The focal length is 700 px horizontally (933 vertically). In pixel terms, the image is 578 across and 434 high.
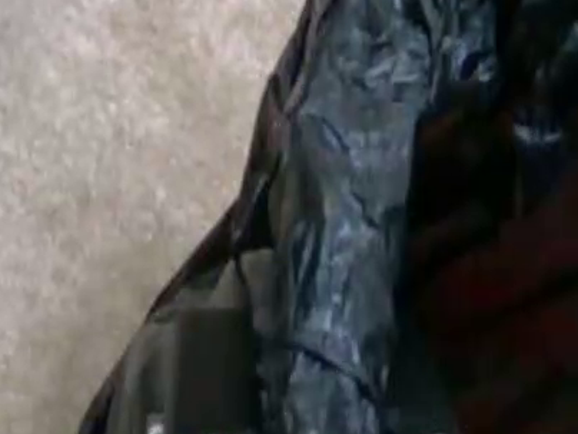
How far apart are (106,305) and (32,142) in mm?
79

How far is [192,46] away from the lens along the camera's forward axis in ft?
1.517

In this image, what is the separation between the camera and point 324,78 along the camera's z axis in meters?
0.127

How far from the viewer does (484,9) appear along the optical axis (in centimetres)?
16.1

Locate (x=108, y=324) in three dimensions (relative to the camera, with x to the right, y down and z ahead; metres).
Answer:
(-0.094, 0.042, 0.355)

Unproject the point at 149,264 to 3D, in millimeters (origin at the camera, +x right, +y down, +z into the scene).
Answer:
(-77, 20, 382)

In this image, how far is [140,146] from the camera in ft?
1.344

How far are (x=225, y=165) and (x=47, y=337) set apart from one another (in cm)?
14.8

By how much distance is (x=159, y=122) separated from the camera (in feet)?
1.389

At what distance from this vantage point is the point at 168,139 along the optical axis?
1.386ft

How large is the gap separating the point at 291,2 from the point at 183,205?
0.179 meters

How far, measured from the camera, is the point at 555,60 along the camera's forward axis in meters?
0.184

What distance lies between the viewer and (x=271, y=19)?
1.686 feet

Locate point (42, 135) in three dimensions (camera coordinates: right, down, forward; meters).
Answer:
(-0.135, -0.034, 0.377)

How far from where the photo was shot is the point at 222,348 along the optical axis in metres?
0.112
